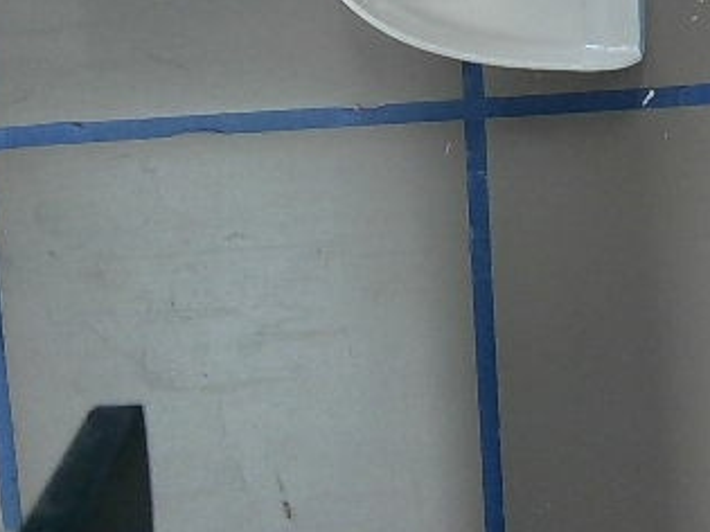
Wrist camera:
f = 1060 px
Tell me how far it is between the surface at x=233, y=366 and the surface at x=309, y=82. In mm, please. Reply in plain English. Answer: Measured in 3D, the distance from the surface at x=233, y=366 to the surface at x=309, y=82 is 142 mm.
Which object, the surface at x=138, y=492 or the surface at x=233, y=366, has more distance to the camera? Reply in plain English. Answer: Depth comparison of the surface at x=138, y=492 and the surface at x=233, y=366: the farther is the surface at x=233, y=366.
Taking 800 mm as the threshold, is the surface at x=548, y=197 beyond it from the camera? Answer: no
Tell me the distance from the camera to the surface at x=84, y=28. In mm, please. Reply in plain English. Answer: The camera's distance to the surface at x=84, y=28 comes out to 489 mm.
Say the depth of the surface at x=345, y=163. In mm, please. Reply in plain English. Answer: The camera depth at the surface at x=345, y=163 is 497 mm.
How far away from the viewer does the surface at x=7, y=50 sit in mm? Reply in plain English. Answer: The distance from the camera to the surface at x=7, y=50 is 492 mm.
